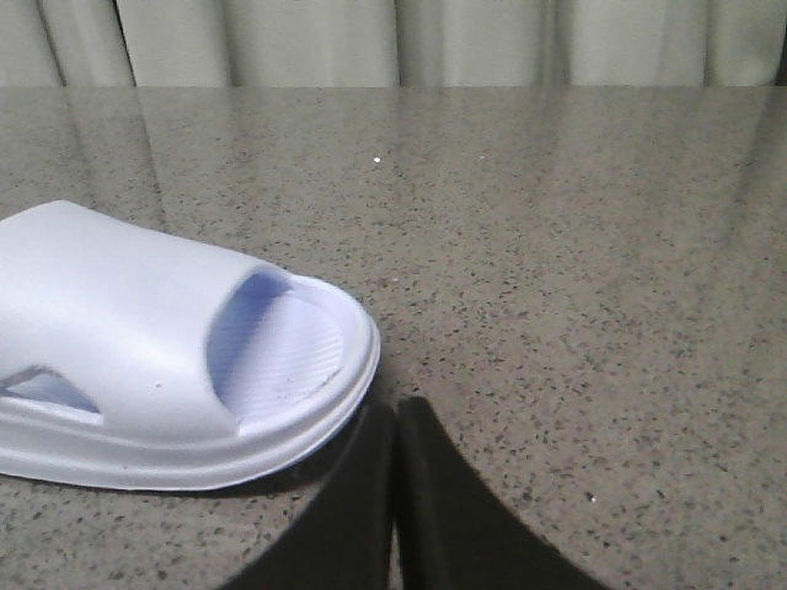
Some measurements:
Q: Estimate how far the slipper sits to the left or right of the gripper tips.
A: left 6.7 cm
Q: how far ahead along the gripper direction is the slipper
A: 5.4 cm
